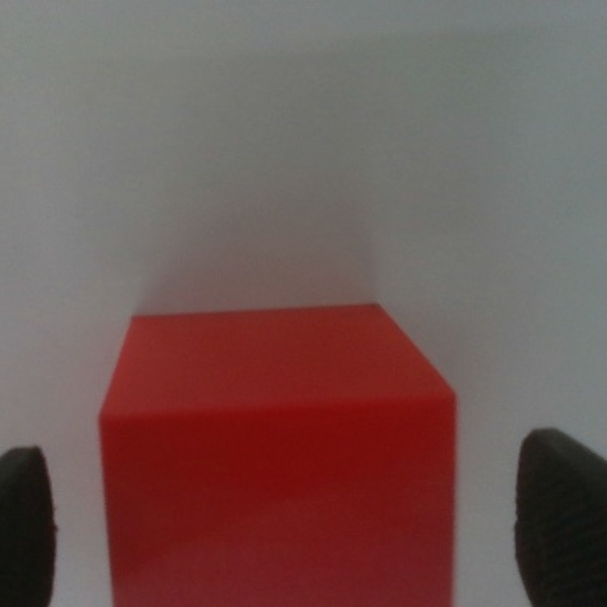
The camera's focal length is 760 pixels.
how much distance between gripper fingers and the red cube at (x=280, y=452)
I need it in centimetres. 1.7
